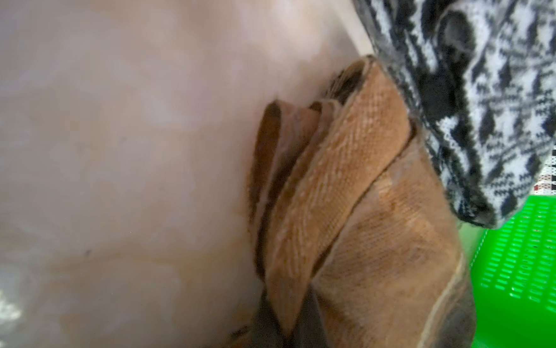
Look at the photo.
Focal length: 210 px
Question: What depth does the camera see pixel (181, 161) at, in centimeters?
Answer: 7.1

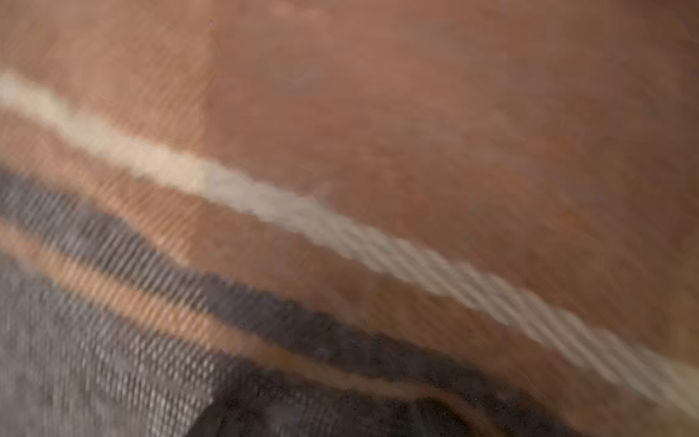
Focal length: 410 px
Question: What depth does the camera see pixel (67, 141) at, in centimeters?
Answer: 8.5

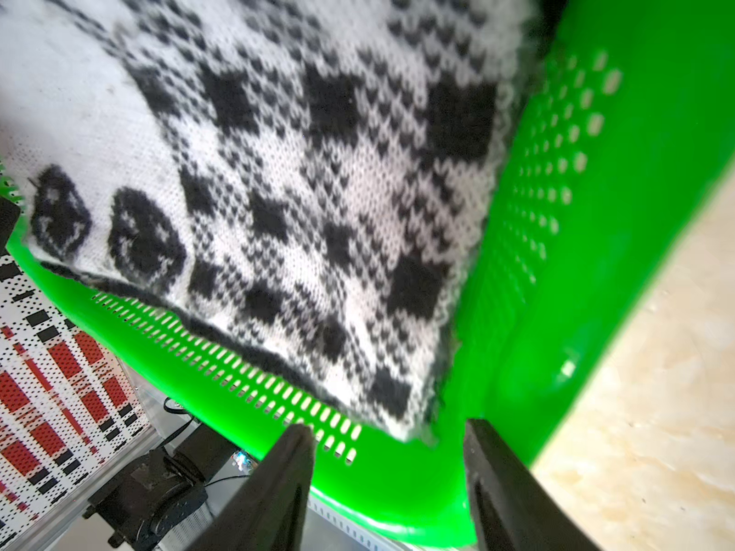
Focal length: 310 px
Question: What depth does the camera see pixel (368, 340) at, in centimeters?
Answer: 15.4

